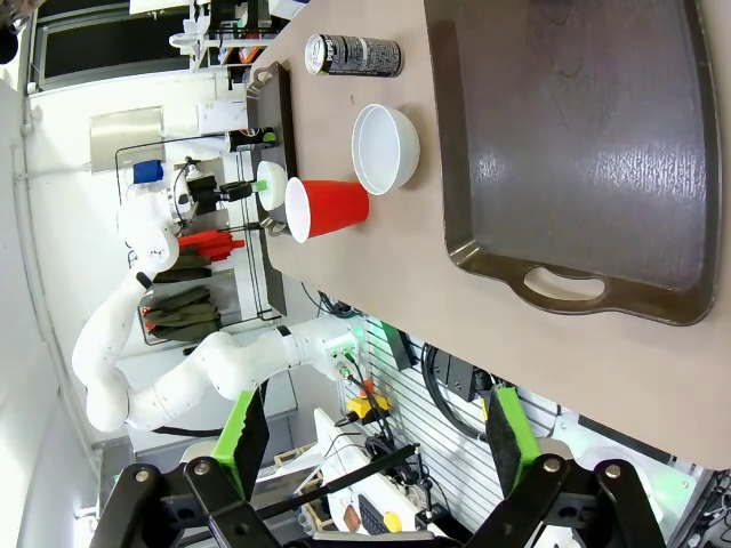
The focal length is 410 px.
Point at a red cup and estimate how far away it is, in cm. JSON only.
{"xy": [321, 206], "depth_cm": 57.1}
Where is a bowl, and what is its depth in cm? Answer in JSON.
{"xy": [386, 148], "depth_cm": 53.9}
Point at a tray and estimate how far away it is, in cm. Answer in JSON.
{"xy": [577, 105], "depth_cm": 28.9}
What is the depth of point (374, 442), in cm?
102.6
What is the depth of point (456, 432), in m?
0.787
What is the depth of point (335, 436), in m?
1.185
